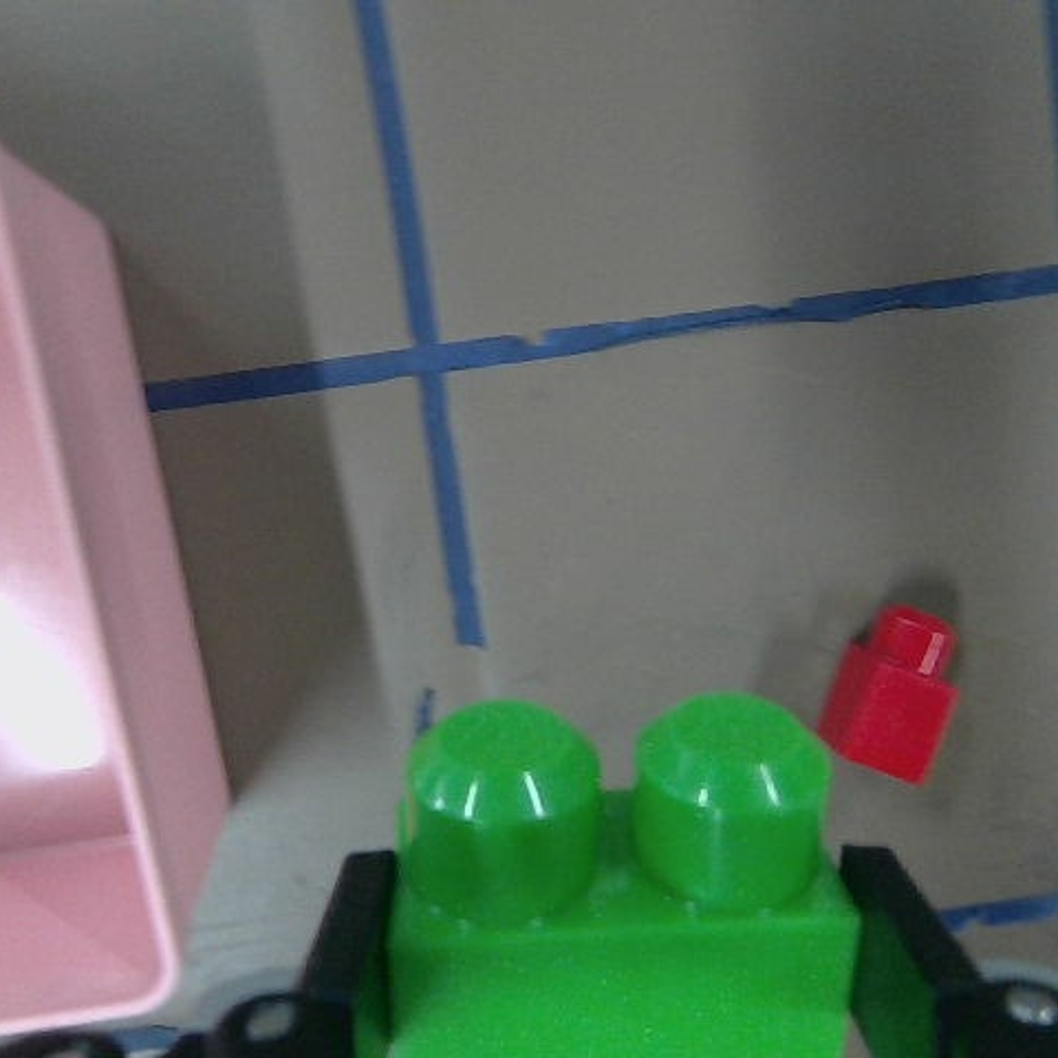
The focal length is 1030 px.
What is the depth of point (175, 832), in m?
0.300
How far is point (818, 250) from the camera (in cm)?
35.9
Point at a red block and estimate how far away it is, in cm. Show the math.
Position in the image: (891, 704)
Edges: (866, 766), (925, 614)
Span in pixels = √((925 − 866)² + (766 − 614)²) = 163 px
Physical span ≈ 5.9 cm
Depth = focal length × physical span / span in pixels = 1030 × 5.9 / 163 = 37.3 cm
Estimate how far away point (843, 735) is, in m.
0.371
